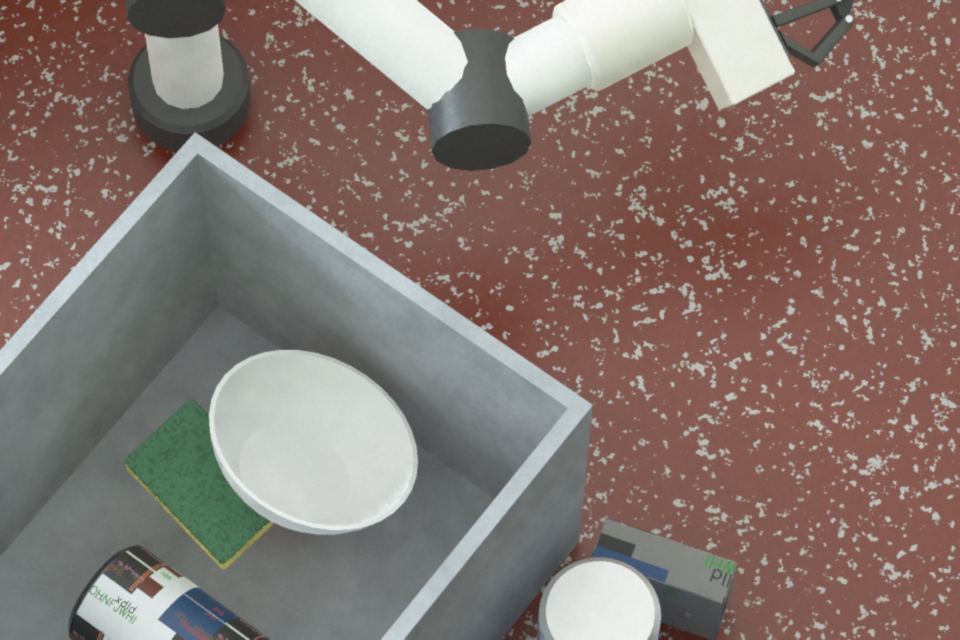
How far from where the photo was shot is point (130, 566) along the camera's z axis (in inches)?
84.51

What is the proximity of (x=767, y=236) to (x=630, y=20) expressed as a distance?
23.8 cm

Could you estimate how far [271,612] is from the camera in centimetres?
221.0

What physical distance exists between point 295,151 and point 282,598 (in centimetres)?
32.4

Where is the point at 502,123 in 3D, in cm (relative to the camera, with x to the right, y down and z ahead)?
(1.4, -12.1, 213.1)

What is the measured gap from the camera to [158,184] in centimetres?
209.5

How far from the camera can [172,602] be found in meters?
2.14

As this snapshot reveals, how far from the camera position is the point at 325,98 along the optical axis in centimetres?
237.1

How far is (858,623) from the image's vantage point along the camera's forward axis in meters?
2.21

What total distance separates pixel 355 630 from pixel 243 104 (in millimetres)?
376

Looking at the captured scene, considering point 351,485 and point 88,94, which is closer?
point 351,485

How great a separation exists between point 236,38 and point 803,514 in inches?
20.32

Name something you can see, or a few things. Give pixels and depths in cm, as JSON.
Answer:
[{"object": "sponge", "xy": [196, 485], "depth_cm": 214.7}]

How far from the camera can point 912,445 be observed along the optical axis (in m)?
2.27

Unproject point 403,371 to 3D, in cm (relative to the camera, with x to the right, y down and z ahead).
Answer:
(-4.8, 3.2, 216.9)

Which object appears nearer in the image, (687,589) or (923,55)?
(687,589)

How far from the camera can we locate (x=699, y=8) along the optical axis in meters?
2.18

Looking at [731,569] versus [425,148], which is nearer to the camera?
[731,569]
